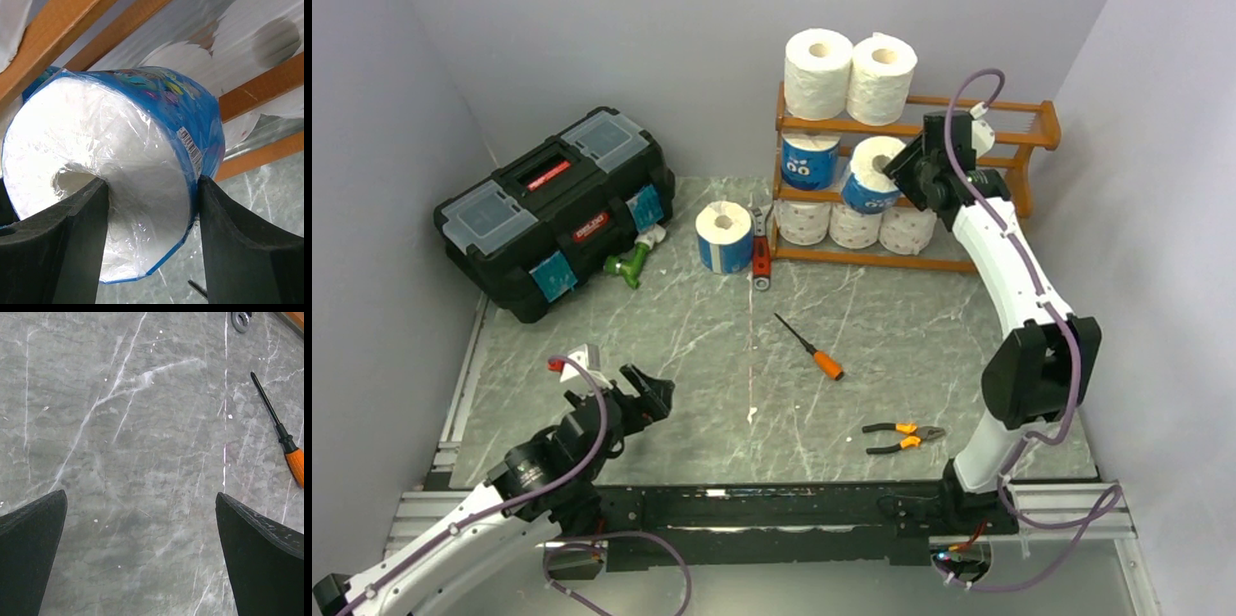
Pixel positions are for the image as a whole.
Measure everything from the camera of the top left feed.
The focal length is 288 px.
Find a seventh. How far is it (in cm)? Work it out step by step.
Location: (97, 132)
Edge pixels: (16, 115), (196, 205)
Apparent span = √((196 - 16)² + (205 - 115)²) = 201 px
Actual span ≈ 9.6 cm
Distance from the camera = focal length × actual span / apparent span = 288 × 9.6 / 201 = 13.8 cm
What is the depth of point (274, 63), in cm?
22.8
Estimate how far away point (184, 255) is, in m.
0.44
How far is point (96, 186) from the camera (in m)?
0.12
